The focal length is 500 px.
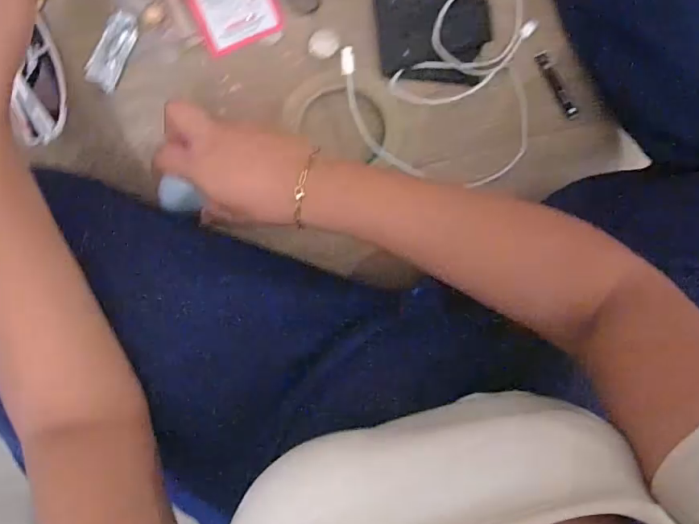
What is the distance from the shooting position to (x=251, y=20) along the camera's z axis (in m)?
0.361

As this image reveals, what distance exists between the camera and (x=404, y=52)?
399 millimetres

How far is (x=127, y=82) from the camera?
0.355 meters

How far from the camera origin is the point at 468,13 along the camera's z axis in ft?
1.298

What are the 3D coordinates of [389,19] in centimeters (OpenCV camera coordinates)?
(3.3, -20.8, 38.8)

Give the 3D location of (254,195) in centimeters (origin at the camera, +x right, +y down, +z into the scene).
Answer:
(-5.9, -4.1, 30.3)

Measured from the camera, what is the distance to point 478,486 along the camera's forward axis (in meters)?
0.178

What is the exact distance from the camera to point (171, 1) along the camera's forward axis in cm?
33.4

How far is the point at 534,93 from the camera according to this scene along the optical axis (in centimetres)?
45.2

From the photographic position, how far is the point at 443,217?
294 millimetres

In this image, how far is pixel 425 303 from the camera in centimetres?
33.6
